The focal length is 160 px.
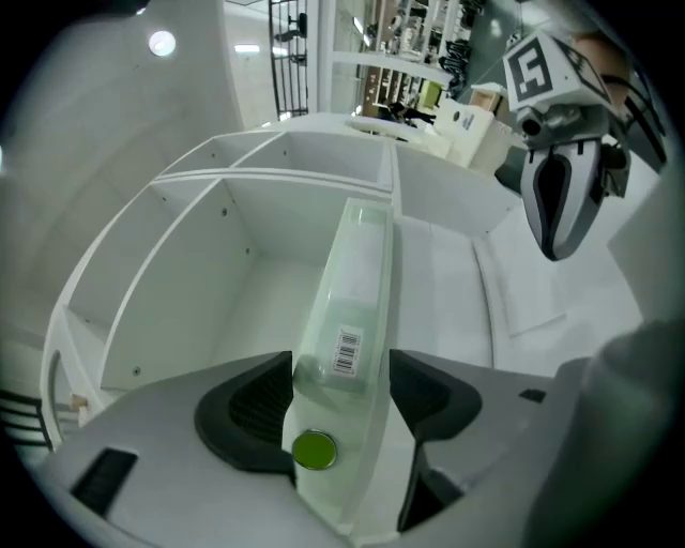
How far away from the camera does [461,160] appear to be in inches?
29.68

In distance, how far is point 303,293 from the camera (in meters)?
0.389

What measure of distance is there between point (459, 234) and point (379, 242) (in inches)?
25.49

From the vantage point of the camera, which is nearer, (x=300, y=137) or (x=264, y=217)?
(x=264, y=217)

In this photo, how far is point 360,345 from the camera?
9.6 cm

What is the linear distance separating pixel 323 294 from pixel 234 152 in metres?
0.675

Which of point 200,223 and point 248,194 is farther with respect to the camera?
point 248,194

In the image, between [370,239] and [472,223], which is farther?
[472,223]

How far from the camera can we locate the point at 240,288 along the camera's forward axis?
37.2cm

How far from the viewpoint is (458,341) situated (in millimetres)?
363

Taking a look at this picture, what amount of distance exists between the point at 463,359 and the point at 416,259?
320 mm

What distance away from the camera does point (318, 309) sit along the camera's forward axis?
0.343ft

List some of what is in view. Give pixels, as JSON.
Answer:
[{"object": "box", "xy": [359, 283]}]

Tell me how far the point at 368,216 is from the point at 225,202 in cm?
29.4

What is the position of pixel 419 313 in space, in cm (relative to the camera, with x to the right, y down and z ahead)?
(20.2, 10.5, 39.6)

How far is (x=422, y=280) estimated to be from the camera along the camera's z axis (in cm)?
44.9

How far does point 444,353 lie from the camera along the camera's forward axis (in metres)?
0.346

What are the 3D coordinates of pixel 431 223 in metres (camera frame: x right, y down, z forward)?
(0.357, -0.200, 0.582)
